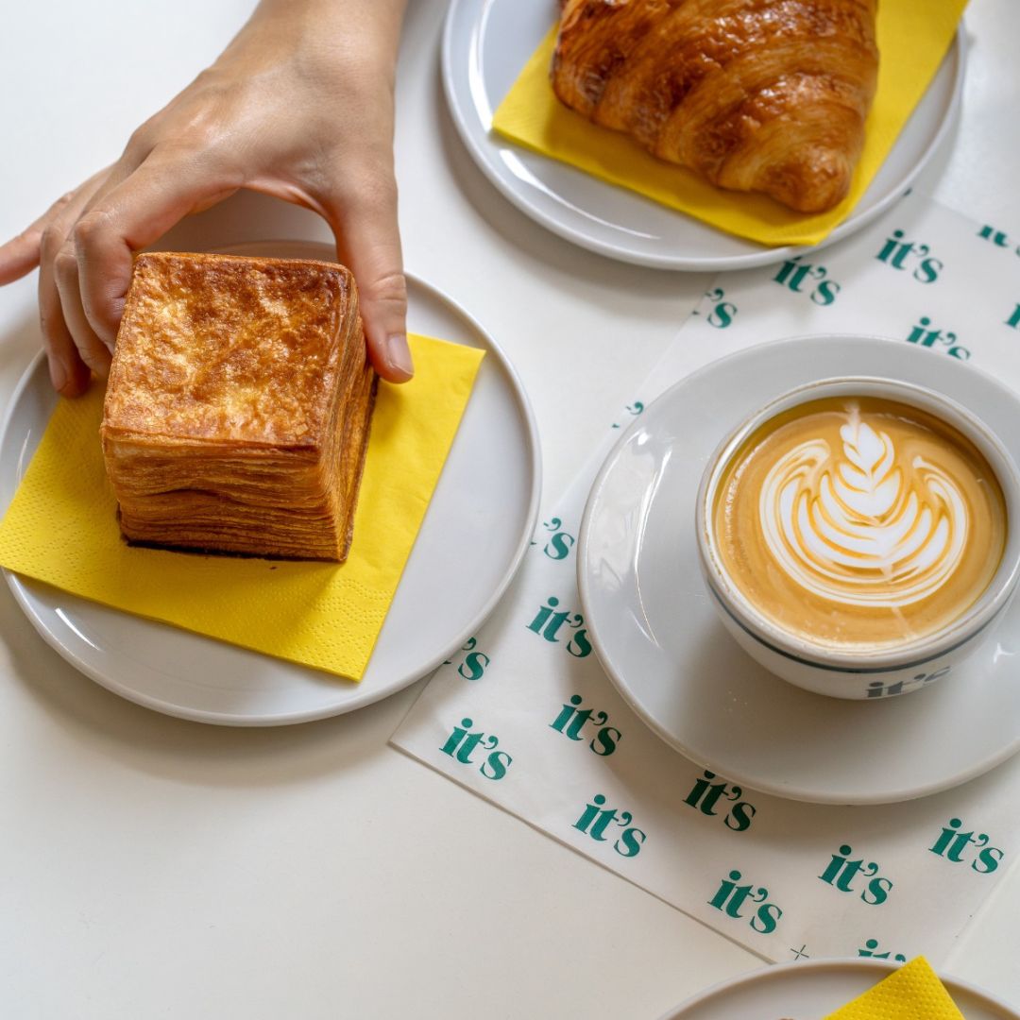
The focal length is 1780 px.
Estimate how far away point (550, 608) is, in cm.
59.3
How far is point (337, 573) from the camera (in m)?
0.59
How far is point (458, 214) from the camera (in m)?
0.66
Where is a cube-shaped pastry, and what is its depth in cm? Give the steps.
Pixel: (239, 406)
Edges: (232, 256), (245, 552)
Size in pixels = sqrt((245 - 232)**2 + (552 - 256)**2) = 296 px
Physical size ~ 9.3 cm
Depth = focal length * physical size / size in pixels = 1780 * 9.3 / 296 = 55.9 cm
